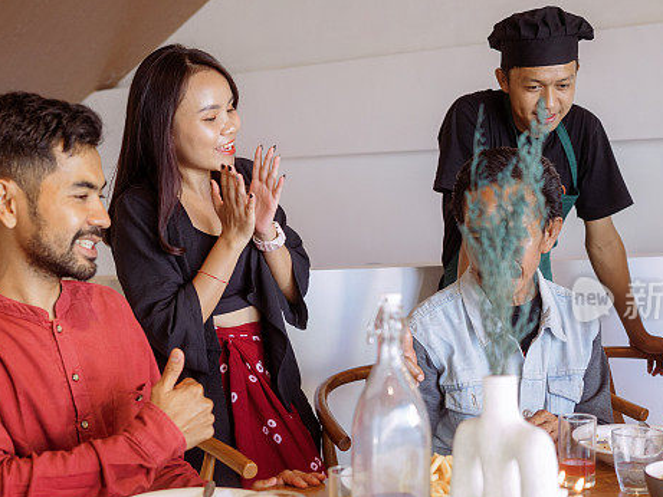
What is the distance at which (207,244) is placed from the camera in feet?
8.90

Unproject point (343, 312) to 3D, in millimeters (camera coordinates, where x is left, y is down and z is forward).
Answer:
(-37, 210, 3387)

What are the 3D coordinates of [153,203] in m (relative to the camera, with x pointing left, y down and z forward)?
(0.45, -0.11, 2.64)

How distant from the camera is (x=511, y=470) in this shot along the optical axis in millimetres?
1186

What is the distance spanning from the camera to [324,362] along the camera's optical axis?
3.37 m

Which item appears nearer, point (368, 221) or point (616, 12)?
point (616, 12)

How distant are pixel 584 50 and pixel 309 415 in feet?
7.97

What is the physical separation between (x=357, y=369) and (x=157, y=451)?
49.5 inches

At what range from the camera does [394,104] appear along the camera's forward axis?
16.9ft

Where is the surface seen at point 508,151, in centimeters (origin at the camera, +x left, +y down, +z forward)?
(-40, -22, 234)

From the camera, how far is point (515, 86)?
300cm

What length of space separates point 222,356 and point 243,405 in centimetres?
14

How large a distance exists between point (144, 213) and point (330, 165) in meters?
2.92

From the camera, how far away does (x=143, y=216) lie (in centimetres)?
264

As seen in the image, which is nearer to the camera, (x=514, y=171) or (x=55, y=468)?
(x=55, y=468)

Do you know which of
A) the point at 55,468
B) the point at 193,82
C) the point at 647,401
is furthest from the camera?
the point at 647,401

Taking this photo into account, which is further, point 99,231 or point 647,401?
point 647,401

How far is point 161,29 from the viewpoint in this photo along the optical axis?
19.8 ft

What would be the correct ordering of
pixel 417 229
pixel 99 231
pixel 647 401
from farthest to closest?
pixel 417 229 → pixel 647 401 → pixel 99 231

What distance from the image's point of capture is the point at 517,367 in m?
1.36

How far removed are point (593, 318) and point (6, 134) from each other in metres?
1.45

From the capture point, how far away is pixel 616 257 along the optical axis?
3322 millimetres

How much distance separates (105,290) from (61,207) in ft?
0.84
